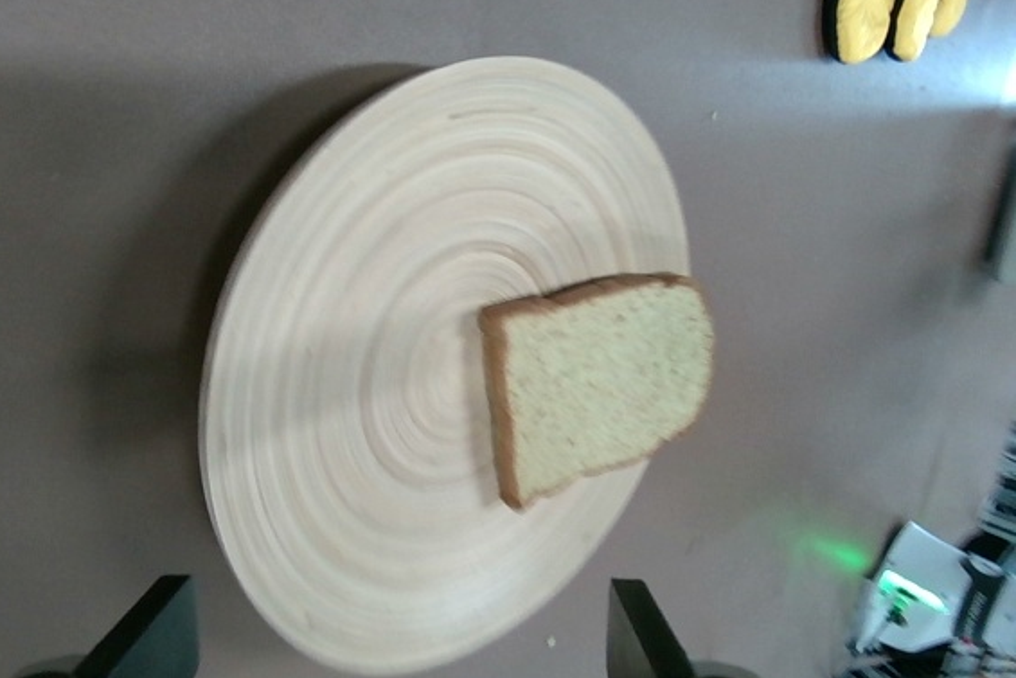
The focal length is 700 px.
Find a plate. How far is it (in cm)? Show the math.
Location: (353, 421)
Edge pixels: (368, 673), (503, 58)
Size in pixels = sqrt((503 - 368)^2 + (673 - 58)^2) = 630 px
True size ≈ 30.5 cm
Depth = focal length * true size / size in pixels = 700 * 30.5 / 630 = 33.9 cm
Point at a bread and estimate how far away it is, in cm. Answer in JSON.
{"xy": [603, 378], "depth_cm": 39.5}
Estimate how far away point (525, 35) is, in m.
0.353
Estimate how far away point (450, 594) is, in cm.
39.5
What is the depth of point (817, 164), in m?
0.582
